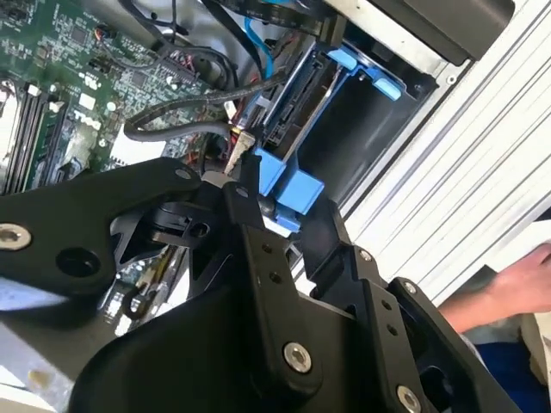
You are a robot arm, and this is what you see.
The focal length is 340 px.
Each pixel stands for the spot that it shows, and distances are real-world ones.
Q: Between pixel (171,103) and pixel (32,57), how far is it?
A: Around 215 millimetres.
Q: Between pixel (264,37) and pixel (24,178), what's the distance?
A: Around 284 millimetres.
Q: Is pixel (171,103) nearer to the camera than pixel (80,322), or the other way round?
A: Pixel (80,322).
